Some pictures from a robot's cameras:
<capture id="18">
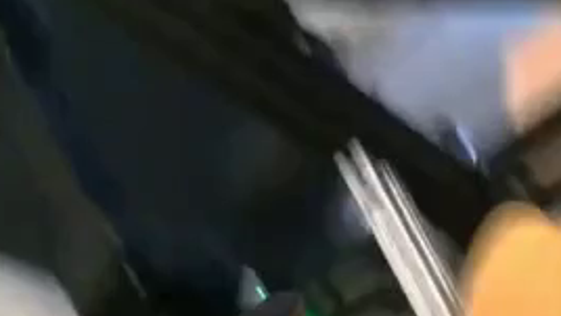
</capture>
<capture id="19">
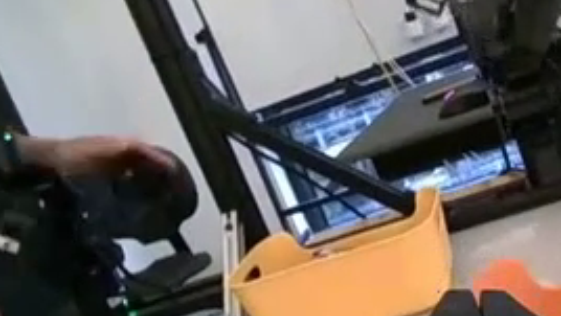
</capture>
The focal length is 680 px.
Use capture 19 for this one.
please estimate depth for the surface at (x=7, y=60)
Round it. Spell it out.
two hundred ninety-six centimetres
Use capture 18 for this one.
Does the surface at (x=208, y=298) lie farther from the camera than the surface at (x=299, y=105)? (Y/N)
Y
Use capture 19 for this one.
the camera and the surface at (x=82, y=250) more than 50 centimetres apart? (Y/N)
Y
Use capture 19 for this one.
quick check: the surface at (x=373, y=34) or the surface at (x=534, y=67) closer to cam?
the surface at (x=534, y=67)
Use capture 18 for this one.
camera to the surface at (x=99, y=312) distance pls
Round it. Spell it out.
fifty centimetres
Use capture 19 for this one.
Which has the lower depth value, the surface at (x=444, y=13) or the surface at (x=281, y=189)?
the surface at (x=444, y=13)
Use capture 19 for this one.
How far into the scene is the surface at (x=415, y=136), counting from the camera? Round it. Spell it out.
one hundred ten centimetres
